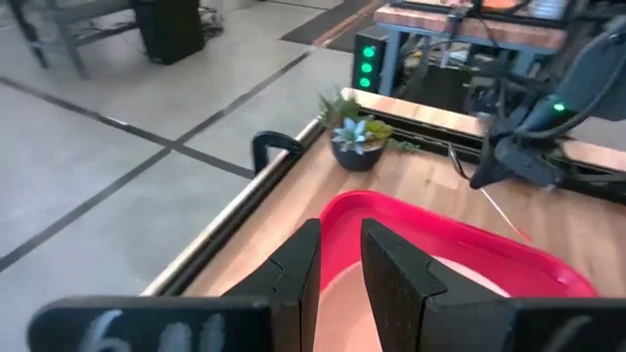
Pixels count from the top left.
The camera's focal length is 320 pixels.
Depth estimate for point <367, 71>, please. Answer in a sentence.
In this image, the depth of point <367, 71> is roughly 2.46 meters.
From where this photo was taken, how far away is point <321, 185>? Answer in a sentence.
In camera coordinates, point <321, 185> has a depth of 0.54 meters.
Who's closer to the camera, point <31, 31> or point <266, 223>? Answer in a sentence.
Between point <31, 31> and point <266, 223>, the one more in the foreground is point <266, 223>.
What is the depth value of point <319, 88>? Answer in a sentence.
The depth at point <319, 88> is 2.84 meters.
